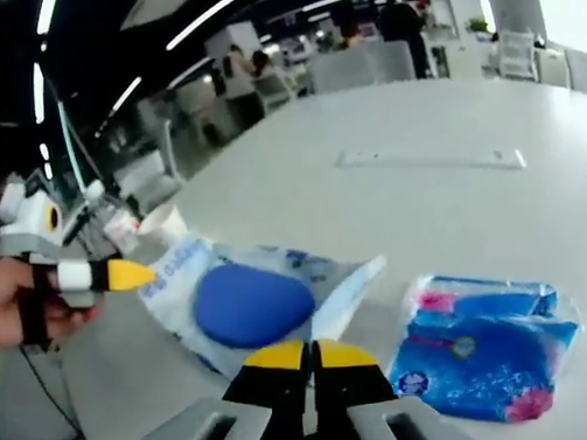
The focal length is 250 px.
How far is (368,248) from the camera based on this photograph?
238mm

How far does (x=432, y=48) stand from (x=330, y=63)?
83.58 inches

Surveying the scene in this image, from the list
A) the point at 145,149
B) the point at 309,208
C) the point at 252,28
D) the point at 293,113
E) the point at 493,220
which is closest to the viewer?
the point at 493,220

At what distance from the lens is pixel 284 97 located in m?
2.648

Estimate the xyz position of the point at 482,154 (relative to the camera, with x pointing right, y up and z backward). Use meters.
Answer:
(0.271, 0.098, -0.273)

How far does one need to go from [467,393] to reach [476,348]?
0.104 feet

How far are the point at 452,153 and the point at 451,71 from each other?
275.3cm

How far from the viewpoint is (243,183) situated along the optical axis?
470 millimetres

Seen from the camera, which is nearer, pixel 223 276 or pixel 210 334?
pixel 210 334

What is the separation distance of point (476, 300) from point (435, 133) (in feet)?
1.051

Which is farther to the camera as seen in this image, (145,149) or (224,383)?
(145,149)

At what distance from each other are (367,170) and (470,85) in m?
0.546

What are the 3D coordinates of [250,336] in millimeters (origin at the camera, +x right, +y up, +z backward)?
(-31, -81, -159)

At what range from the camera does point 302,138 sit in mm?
545

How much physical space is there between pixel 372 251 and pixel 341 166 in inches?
7.42

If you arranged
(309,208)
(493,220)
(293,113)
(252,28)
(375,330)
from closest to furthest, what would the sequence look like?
(375,330) → (493,220) → (309,208) → (293,113) → (252,28)

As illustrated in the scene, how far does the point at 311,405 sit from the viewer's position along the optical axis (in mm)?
148

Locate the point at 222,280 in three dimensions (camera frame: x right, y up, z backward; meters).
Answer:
(-0.063, -0.053, -0.210)

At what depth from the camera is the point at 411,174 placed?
30.1 cm

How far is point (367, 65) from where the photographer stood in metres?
0.808

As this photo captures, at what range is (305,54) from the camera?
2960mm

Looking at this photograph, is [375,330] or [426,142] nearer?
[375,330]

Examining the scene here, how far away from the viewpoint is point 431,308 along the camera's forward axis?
16.0cm
